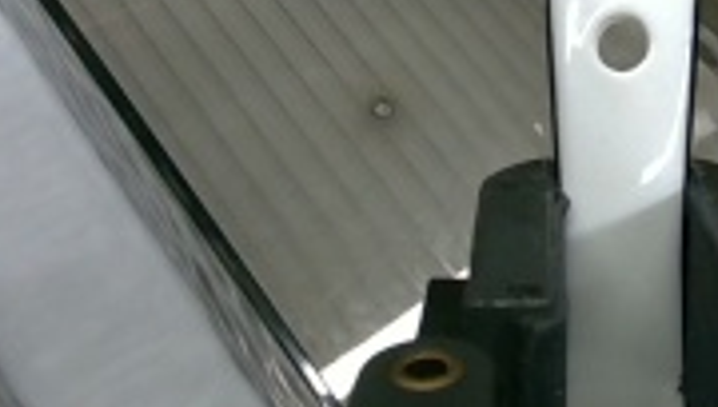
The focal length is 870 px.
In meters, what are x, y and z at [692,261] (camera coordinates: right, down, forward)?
(0.034, 0.006, 0.084)

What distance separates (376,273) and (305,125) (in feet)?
0.172

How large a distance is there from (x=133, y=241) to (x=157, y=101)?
0.044 metres

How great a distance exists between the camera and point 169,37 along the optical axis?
0.281 metres

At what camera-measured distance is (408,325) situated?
0.240 metres

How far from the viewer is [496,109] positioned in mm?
276

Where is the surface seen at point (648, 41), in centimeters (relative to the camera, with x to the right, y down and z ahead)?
(2.9, -1.6, 8.3)

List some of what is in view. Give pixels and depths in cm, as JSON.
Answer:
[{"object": "glossy handle", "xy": [620, 93], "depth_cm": 8.3}]

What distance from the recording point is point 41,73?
275mm

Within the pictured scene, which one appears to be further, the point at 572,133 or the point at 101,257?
the point at 101,257

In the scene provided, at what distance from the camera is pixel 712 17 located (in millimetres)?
230

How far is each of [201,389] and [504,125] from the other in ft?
0.386

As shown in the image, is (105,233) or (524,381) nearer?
(524,381)

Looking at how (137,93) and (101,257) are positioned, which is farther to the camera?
(137,93)

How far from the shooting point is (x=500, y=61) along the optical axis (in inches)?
11.20

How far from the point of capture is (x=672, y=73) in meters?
0.083

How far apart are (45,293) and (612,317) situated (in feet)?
0.620

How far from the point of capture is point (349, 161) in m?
0.264
